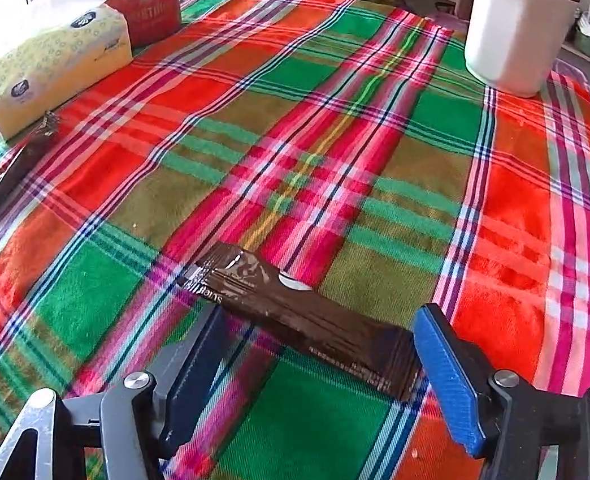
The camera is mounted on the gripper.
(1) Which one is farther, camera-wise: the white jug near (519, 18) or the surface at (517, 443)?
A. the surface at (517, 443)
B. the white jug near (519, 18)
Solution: B
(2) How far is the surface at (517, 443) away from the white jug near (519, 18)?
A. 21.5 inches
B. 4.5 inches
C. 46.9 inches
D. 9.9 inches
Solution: D
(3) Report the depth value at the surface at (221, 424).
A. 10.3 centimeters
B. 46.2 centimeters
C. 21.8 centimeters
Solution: A
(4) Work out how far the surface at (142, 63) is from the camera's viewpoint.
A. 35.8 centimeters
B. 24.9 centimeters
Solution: B
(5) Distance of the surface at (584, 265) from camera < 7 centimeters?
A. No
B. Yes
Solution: A
